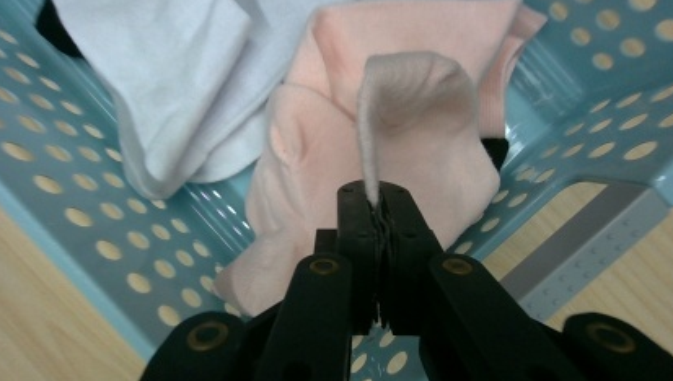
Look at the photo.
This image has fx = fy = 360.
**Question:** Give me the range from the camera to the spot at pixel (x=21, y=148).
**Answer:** Approximately 12.2 cm.

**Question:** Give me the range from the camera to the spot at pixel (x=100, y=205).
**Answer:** Approximately 13.3 cm.

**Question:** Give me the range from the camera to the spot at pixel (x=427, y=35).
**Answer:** Approximately 13.7 cm.

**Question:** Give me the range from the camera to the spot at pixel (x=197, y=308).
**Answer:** Approximately 13.5 cm.

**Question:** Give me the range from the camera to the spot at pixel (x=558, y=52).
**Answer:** Approximately 17.1 cm.

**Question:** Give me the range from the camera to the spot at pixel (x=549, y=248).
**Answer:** Approximately 11.0 cm.

